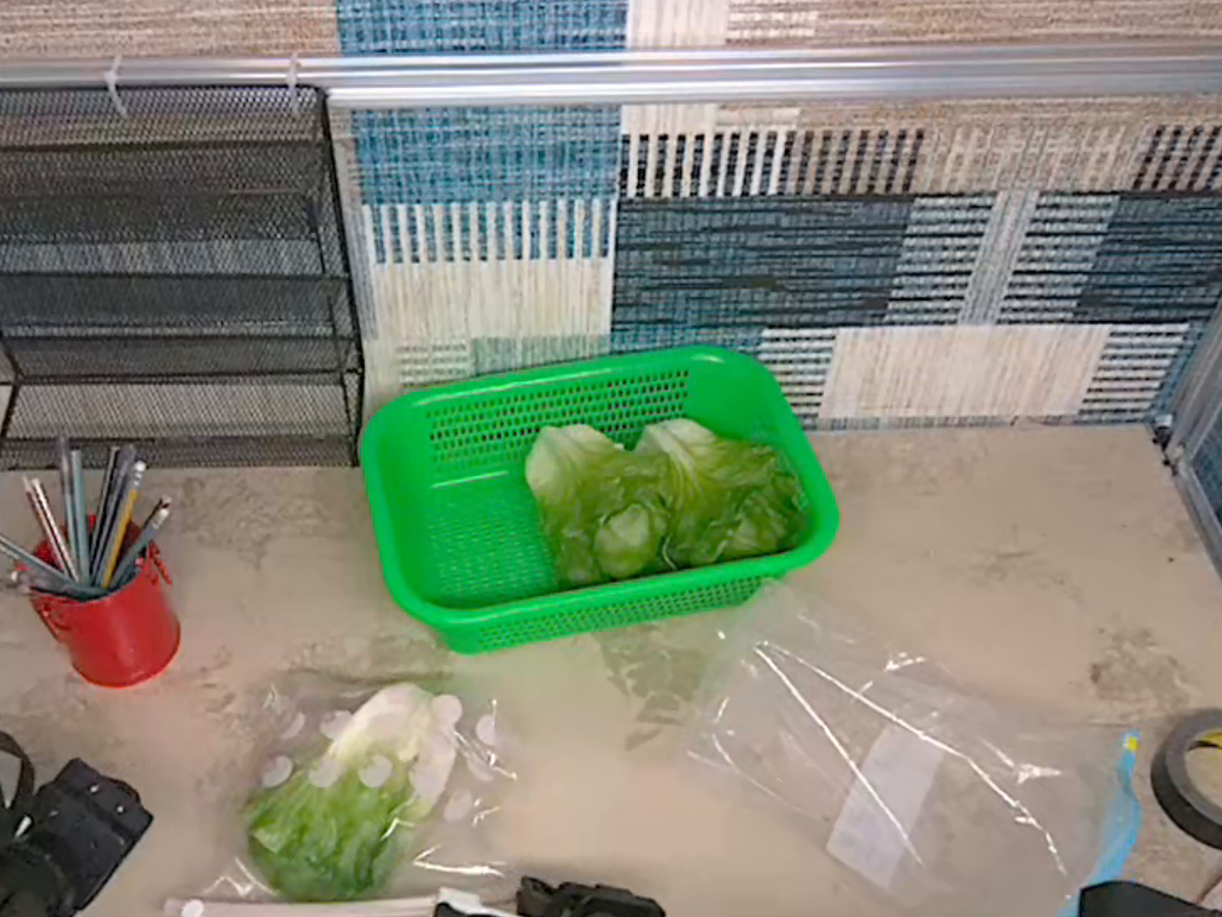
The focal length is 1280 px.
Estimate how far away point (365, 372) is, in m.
1.173
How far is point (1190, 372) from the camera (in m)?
1.210
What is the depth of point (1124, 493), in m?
1.199
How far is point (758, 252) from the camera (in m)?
1.115
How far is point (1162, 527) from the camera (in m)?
1.167
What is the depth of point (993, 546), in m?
1.144
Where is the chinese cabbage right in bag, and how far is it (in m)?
(716, 499), 1.045 m
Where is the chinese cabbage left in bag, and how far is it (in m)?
(596, 509), 1.034 m
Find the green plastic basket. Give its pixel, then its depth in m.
(600, 495), 1.038 m
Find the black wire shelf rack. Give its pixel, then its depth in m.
(102, 276), 1.111 m
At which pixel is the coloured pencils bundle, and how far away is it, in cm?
(68, 544), 102.0 cm
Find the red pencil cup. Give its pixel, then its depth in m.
(113, 635), 1.075 m
